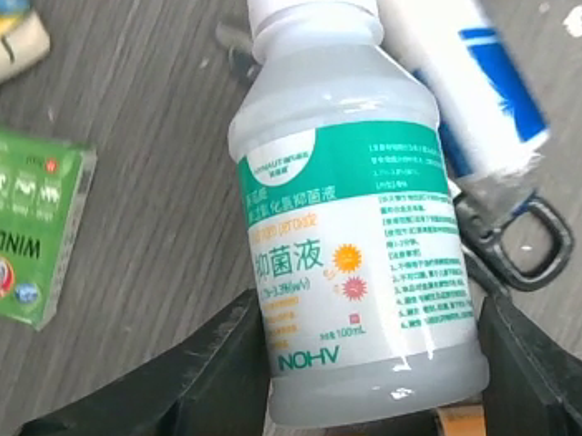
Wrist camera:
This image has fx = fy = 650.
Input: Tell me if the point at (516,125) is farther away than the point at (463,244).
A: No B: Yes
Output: A
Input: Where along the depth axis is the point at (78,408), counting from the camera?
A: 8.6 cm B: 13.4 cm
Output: A
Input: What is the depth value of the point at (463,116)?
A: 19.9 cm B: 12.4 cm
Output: A
